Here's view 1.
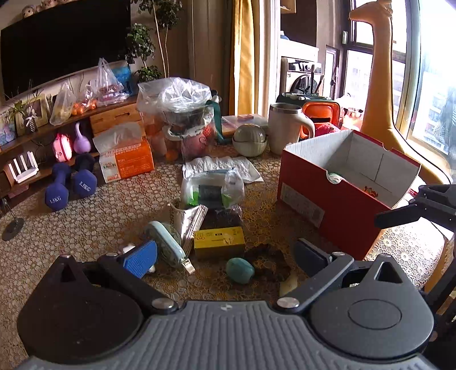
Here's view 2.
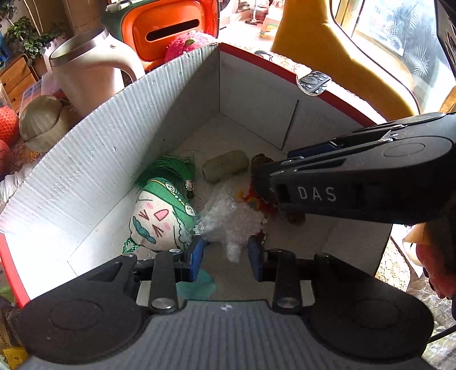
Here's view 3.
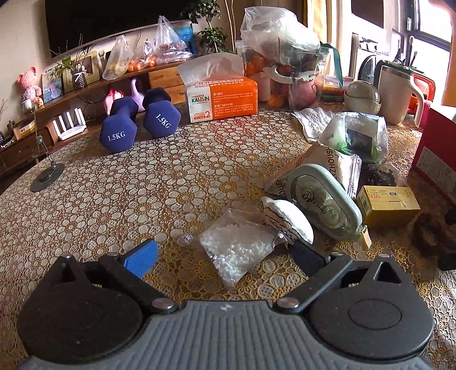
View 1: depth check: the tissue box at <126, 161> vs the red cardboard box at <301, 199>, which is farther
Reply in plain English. Comparing the tissue box at <126, 161> with the red cardboard box at <301, 199>, the object at greater depth is the tissue box.
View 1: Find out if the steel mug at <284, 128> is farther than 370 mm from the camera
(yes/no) yes
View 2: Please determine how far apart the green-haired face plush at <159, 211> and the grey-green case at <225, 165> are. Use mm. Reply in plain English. The Euclidean distance from the green-haired face plush at <159, 211> to the grey-green case at <225, 165> measures 88 mm.
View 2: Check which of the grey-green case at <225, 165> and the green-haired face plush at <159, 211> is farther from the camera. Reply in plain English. Of the grey-green case at <225, 165> and the green-haired face plush at <159, 211>, the more remote from the camera is the grey-green case.
